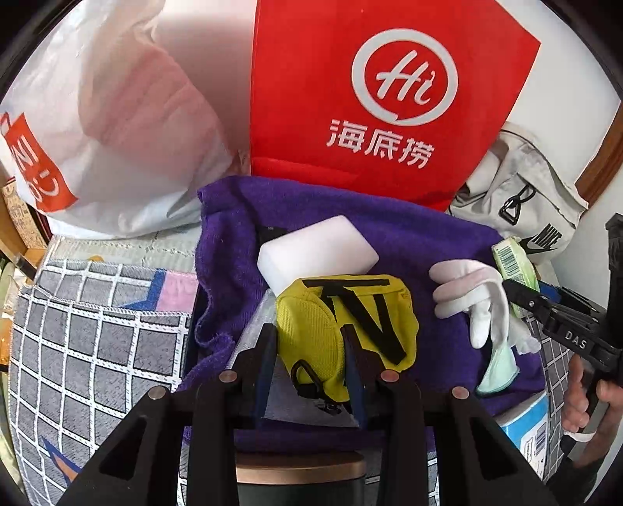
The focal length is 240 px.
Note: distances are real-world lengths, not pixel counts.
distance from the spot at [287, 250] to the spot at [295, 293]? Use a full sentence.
The Euclidean distance from the spot at [287, 250] to the spot at [295, 293] measures 1.9in.
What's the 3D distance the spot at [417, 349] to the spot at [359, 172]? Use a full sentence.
A string stretched from the spot at [417, 349] to the spot at [359, 172] would measure 6.5in.
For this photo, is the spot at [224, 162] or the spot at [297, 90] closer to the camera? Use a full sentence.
In the comparison between the spot at [224, 162] and the spot at [297, 90], the closer to the camera is the spot at [297, 90].
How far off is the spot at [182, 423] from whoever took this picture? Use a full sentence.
The depth at the spot at [182, 423] is 2.5in.
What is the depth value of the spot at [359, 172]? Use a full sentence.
Judging by eye, the spot at [359, 172] is 8.0in from the camera.
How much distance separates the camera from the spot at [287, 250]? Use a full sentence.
Measured from the camera, the spot at [287, 250] is 6.2in away.
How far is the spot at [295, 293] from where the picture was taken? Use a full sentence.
The z-distance from the camera to the spot at [295, 293] is 4.6in.
